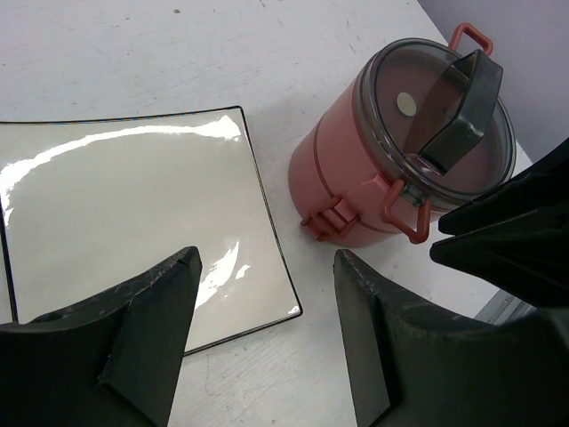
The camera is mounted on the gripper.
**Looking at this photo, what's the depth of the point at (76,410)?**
Its depth is about 2.6 in.

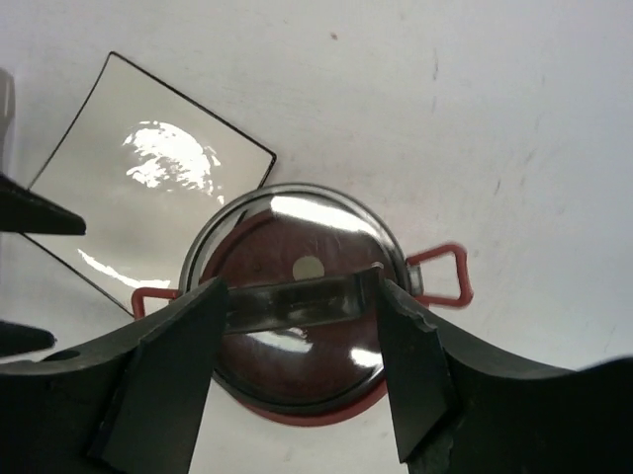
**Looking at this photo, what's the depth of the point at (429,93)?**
Its depth is about 15.5 in.

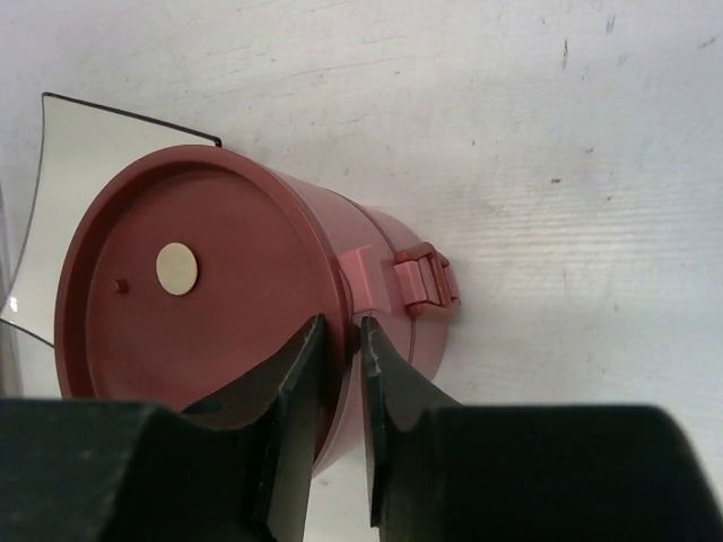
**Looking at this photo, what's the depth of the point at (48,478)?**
Its depth is about 1.2 in.

